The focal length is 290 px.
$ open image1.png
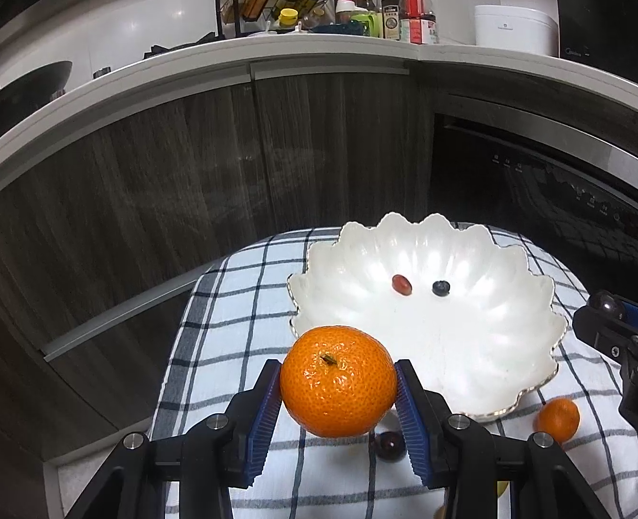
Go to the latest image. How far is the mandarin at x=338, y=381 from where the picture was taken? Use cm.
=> around 8.9 cm
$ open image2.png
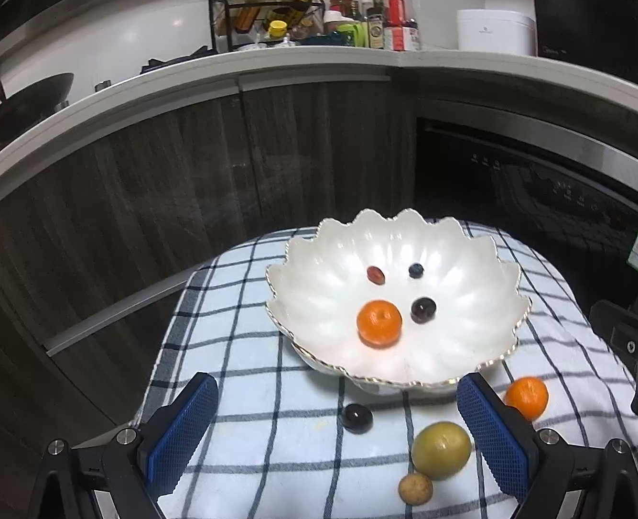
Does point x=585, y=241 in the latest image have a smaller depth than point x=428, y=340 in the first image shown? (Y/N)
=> N
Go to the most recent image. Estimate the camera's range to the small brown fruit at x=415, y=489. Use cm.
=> around 15.4 cm
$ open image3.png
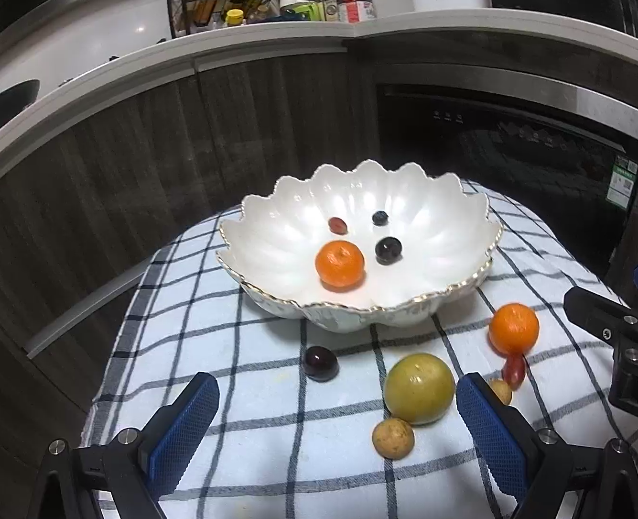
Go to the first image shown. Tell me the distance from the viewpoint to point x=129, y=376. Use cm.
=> around 52.5 cm
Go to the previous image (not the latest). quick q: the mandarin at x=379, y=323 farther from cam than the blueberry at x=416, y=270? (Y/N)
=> N
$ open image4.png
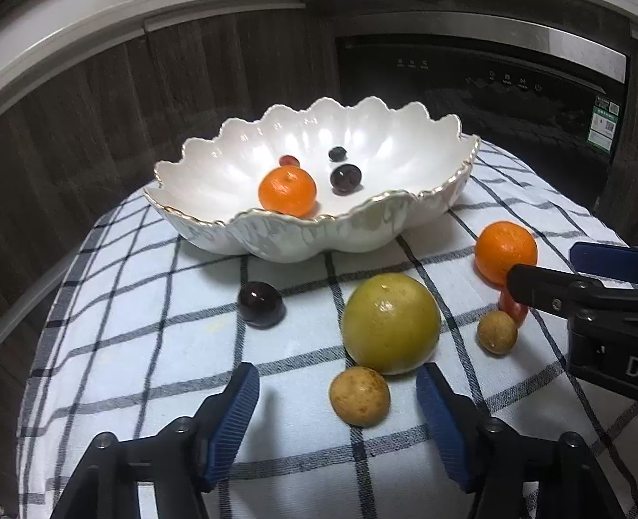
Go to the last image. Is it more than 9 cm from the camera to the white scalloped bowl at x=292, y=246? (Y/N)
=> Y
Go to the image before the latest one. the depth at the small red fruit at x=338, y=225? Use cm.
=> around 36.4 cm
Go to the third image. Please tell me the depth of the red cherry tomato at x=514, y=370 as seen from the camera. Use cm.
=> around 17.0 cm
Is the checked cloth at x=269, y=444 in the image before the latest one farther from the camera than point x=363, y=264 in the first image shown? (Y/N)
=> N
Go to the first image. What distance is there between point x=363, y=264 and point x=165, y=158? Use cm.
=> around 35.0 cm
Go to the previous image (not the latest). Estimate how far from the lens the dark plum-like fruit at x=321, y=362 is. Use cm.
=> around 20.6 cm
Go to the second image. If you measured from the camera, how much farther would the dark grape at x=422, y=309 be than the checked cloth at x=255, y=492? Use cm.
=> around 12.6 cm
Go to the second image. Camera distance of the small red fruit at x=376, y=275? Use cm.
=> around 37.4 cm
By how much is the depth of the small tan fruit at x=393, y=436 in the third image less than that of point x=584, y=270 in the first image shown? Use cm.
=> 24.0 cm
